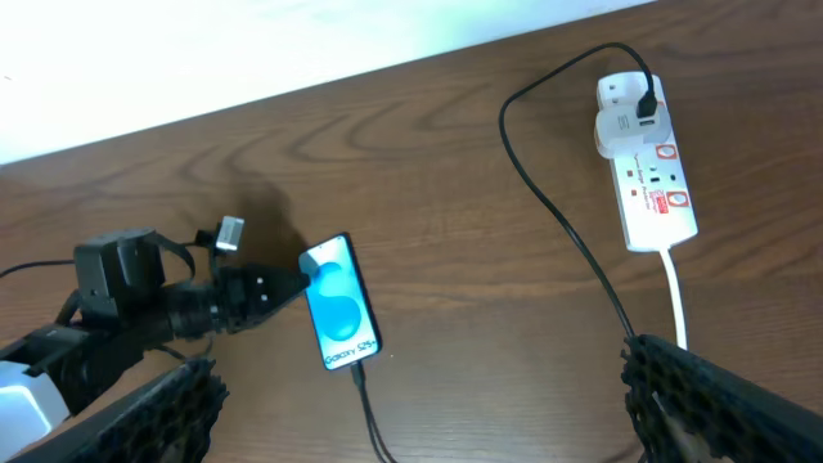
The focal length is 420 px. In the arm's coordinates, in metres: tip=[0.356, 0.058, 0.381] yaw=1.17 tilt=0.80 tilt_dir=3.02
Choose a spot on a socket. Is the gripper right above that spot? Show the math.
Socket: at (647, 167)
Going straight down, the gripper lands at: (510, 377)
Offset right in the picture ≈ 0.160 m
Offset up in the picture ≈ 0.209 m
Picture right, in the arm's axes = (cos(yaw), sin(yaw)) = (cos(1.17), sin(1.17)) = (0.390, 0.921)
Picture up, in the arm's axes = (-sin(yaw), cos(yaw)) = (-0.921, 0.390)
Move = offset right × picture right + offset up × picture up = 0.160 × (0.390, 0.921) + 0.209 × (-0.921, 0.390) = (-0.130, 0.229) m
Target = tip + move = (0.356, 0.058) + (-0.130, 0.229) = (0.226, 0.287) m
Distance to move = √((-0.130)² + 0.229²) = 0.263 m
Lined up (within 0.02 m)? 0.263 ≥ 0.02, so no
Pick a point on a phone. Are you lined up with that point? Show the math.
Phone: at (347, 333)
Going straight down, the gripper lands at: (510, 377)
Offset right in the picture ≈ -0.189 m
Offset up in the picture ≈ 0.048 m
Picture right, in the arm's axes = (cos(yaw), sin(yaw)) = (cos(1.17), sin(1.17)) = (0.390, 0.921)
Picture up, in the arm's axes = (-sin(yaw), cos(yaw)) = (-0.921, 0.390)
Move = offset right × picture right + offset up × picture up = -0.189 × (0.390, 0.921) + 0.048 × (-0.921, 0.390) = (-0.118, -0.155) m
Target = tip + move = (0.356, 0.058) + (-0.118, -0.155) = (0.238, -0.097) m
Distance to move = √((-0.118)² + (-0.155)²) = 0.195 m
Lined up (within 0.02 m)? 0.195 ≥ 0.02, so no
